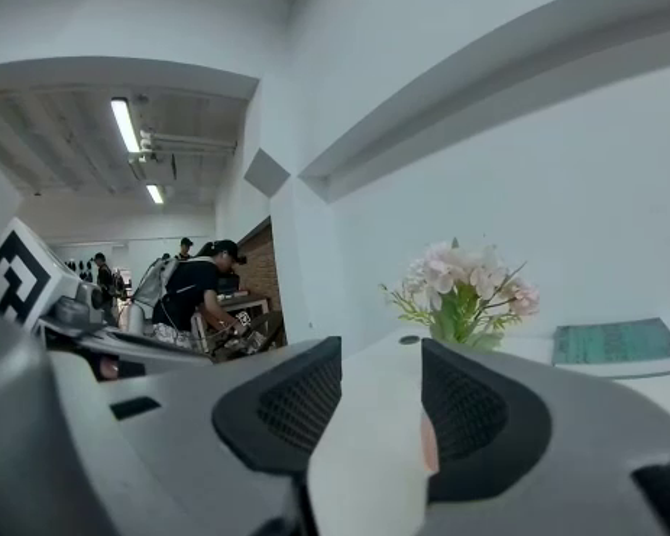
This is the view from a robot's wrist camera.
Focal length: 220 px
- Can you tell how far point <301, 264> is from the camera? Answer in m.
- 1.066 m
- How far from the camera would you say point <316, 78> is? Answer in m.
- 0.824 m
- Give me the range from the camera to point <313, 125>. Answer in m.
- 0.877 m
